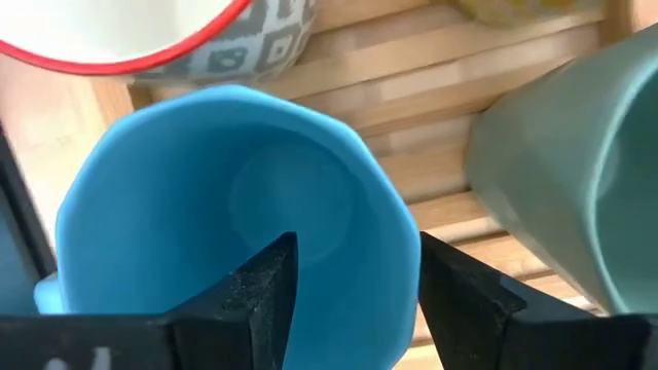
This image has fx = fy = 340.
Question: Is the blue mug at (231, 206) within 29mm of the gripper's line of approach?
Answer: No

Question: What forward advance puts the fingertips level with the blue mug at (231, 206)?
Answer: 51mm

